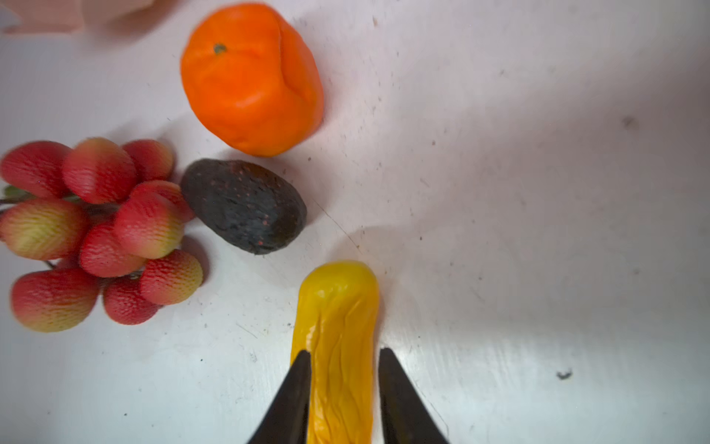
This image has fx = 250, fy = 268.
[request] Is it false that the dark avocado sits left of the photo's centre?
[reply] No.
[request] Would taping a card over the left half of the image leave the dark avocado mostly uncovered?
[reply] No.
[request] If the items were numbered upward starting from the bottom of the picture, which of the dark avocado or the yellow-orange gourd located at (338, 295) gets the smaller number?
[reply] The yellow-orange gourd.
